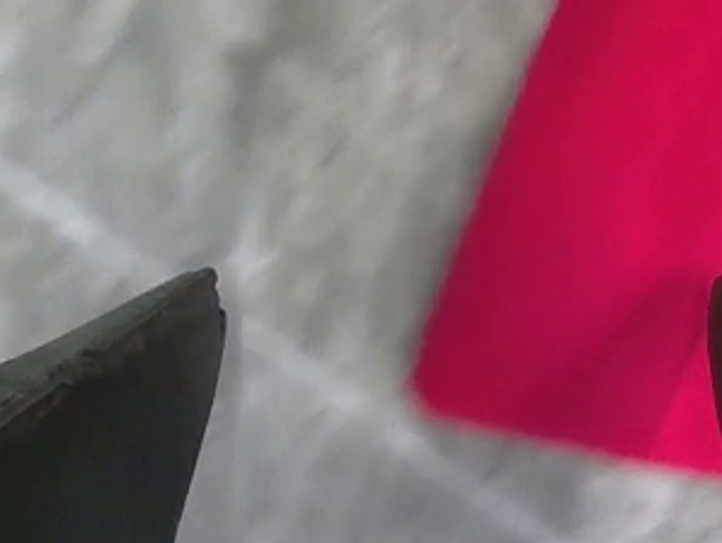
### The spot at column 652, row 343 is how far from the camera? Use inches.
Maybe 6.8 in.

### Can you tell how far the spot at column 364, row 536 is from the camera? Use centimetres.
Around 18.7 cm.

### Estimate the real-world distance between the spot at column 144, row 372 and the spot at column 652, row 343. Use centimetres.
Just about 9.3 cm.

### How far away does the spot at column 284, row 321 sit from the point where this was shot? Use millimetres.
Around 170 mm.

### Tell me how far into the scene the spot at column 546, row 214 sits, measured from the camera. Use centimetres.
It's 16.1 cm away.

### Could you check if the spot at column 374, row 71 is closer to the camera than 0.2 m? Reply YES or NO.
YES

